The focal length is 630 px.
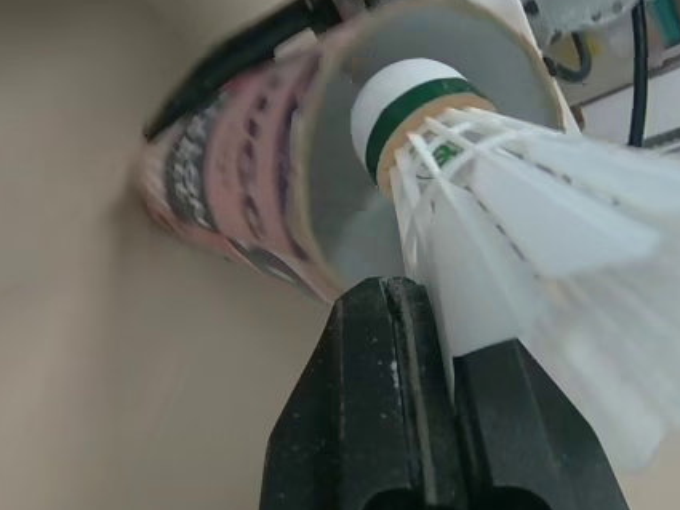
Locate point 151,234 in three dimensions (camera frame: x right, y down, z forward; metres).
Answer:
(-0.068, -0.008, 0.227)

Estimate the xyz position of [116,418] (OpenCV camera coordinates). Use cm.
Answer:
(-7.2, 5.2, 20.2)

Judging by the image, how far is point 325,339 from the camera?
73mm

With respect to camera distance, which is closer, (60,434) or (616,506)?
(616,506)

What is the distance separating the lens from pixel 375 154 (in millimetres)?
114

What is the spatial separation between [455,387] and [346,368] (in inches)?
0.45

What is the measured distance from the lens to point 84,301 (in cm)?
20.3

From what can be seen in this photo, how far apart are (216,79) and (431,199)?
0.126 metres

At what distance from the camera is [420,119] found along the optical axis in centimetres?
10.8

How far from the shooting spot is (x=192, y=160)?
0.576 feet

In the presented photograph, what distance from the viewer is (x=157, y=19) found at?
0.254 m

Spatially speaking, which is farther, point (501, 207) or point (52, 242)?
point (52, 242)

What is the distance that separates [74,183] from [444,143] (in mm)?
153

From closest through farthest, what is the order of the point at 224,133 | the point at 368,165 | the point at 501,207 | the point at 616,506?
the point at 616,506
the point at 501,207
the point at 368,165
the point at 224,133

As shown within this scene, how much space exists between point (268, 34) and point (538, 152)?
0.131m

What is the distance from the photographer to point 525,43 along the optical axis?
14.2 cm

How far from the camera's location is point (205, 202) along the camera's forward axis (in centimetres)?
17.0

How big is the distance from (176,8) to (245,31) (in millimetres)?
86

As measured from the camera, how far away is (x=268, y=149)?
13.8 cm

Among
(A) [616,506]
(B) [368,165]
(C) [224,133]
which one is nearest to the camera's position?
(A) [616,506]

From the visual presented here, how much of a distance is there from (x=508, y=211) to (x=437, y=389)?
0.027 metres

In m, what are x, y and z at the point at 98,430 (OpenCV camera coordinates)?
(-0.075, 0.055, 0.196)

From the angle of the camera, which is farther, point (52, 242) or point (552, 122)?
point (52, 242)
